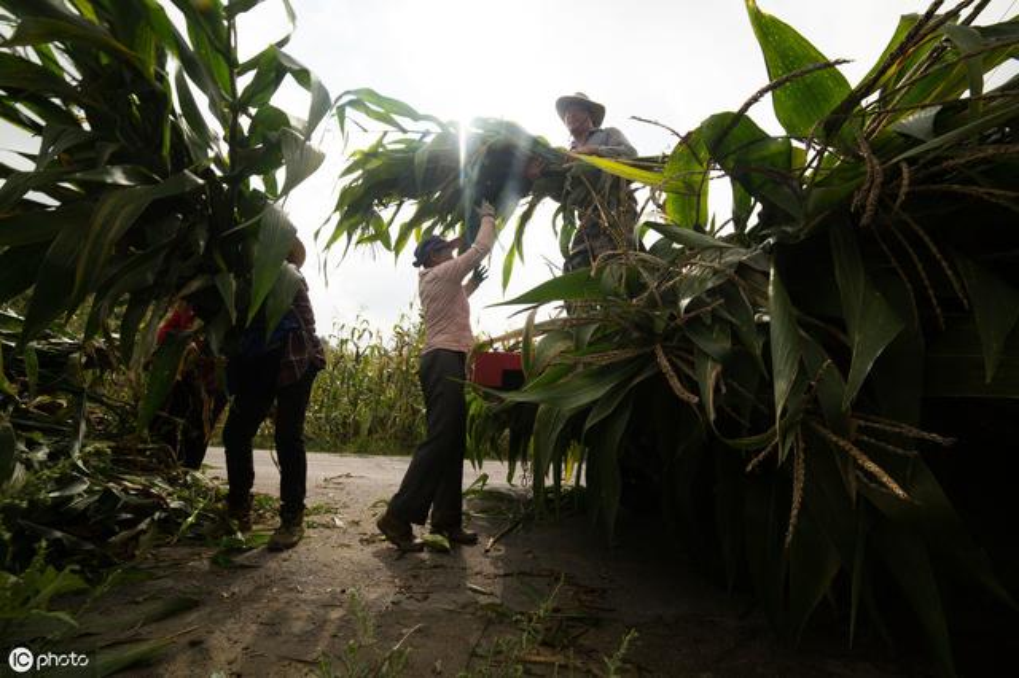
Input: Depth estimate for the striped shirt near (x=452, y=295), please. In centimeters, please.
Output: 404.5 centimeters
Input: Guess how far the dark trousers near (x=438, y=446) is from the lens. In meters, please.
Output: 3.836 meters
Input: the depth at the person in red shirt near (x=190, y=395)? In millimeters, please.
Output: 4033 millimeters
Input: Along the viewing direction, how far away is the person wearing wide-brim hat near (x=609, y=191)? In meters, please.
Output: 3.185 meters
